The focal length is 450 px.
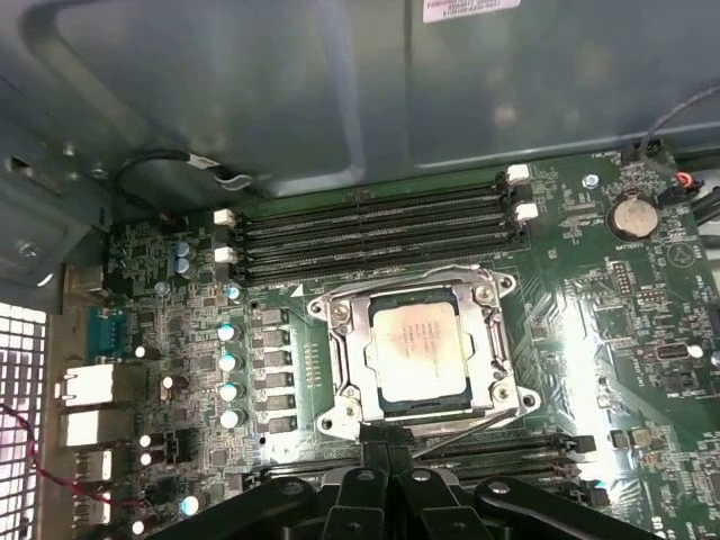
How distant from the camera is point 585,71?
173mm

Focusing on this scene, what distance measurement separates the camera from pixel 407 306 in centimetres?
21.6

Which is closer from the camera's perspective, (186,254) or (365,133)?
(365,133)

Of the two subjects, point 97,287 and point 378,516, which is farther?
point 97,287

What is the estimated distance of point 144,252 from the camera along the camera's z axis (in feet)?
0.81

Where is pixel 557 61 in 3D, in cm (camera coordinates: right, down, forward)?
(7.5, -8.1, 16.5)

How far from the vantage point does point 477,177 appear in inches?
9.20

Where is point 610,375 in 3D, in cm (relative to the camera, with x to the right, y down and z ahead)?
(11.7, 4.6, 20.5)

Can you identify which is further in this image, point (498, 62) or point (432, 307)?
point (432, 307)

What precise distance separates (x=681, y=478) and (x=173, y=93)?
262 mm

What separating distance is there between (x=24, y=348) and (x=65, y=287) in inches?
1.41

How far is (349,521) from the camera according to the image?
88 millimetres

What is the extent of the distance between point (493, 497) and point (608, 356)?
134mm

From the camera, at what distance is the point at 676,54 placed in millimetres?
168

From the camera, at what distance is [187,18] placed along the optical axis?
13.3cm

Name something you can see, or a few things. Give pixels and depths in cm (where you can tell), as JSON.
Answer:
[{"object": "cpu", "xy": [422, 350], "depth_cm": 20.9}, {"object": "thin wire lever", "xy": [474, 430]}]

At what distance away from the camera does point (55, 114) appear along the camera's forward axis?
163mm

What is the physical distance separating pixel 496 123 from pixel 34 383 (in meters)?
0.23
